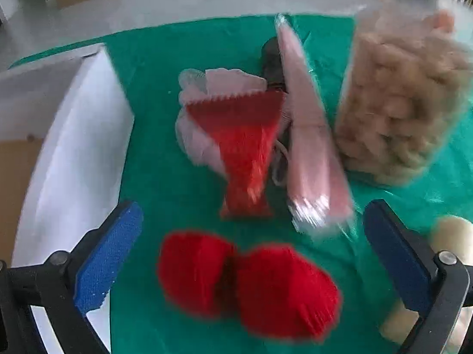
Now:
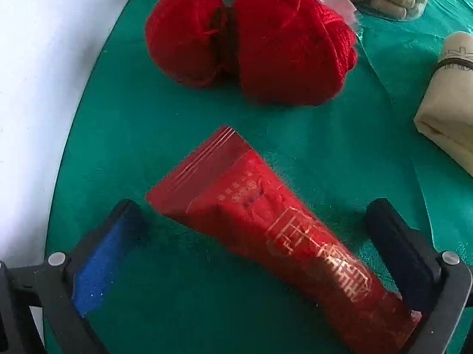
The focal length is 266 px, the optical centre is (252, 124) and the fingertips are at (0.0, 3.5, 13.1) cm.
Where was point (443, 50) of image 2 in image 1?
[435, 243]
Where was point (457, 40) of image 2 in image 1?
[447, 236]
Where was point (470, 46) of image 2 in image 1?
[458, 244]
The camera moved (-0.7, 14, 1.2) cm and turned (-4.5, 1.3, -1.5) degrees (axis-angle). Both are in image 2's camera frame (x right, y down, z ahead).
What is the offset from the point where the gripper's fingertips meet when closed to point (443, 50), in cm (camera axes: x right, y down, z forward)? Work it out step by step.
Same point in image 1: (435, 243)
Lens distortion: too large to triangulate
Estimated depth ~ 15.2 cm
Right of the camera ~ 14.1 cm
Down from the camera ~ -5.5 cm
Offset = (right, down, depth) - fingertips = (14.1, -5.5, 15.2) - (0.0, 3.5, 13.1) = (14.1, -9.0, 2.1) cm
Would the fingertips close on that exact spot? no
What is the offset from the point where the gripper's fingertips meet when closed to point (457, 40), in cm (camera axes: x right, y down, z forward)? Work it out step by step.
Same point in image 1: (447, 236)
Lens distortion: too large to triangulate
Estimated depth ~ 14.6 cm
Right of the camera ~ 15.3 cm
Down from the camera ~ -6.2 cm
Offset = (right, down, depth) - fingertips = (15.3, -6.2, 14.6) - (0.0, 3.5, 13.1) = (15.3, -9.7, 1.5) cm
Would the fingertips close on that exact spot? no
